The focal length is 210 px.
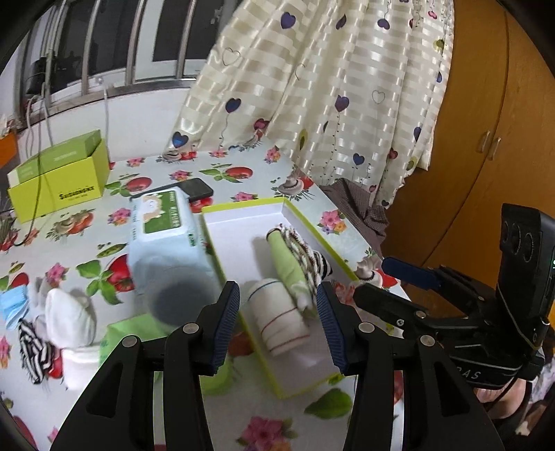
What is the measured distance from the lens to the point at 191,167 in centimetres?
49.3

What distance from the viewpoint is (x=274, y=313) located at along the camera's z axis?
7.45 inches

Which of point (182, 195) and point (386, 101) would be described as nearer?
point (182, 195)

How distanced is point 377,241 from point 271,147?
1.518 ft

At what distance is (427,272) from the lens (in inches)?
6.12

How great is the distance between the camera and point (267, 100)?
49.1 centimetres

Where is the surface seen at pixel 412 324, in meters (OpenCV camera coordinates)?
(0.079, 0.053, 0.096)

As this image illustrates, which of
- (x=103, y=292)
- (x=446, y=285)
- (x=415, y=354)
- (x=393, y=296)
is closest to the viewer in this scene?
(x=415, y=354)

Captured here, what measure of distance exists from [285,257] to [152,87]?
53.9 cm

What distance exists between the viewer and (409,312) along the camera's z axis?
0.340ft

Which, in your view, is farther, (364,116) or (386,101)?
(364,116)

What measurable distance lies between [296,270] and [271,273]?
0.245 feet

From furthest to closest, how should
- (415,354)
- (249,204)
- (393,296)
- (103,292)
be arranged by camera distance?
(249,204) > (103,292) > (393,296) > (415,354)

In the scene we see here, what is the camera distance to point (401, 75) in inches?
18.54

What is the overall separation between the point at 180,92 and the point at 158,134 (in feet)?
0.426

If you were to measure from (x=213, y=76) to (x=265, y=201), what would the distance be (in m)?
0.373

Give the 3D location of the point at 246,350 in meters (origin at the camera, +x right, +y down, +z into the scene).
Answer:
(-0.031, 0.123, 0.199)

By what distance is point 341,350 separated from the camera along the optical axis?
0.071 m

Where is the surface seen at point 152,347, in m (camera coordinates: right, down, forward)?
(-0.049, 0.045, 0.065)

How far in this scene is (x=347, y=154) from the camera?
75.4cm

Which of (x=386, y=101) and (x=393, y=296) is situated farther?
(x=386, y=101)

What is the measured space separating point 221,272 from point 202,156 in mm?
435

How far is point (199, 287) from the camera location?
187 mm
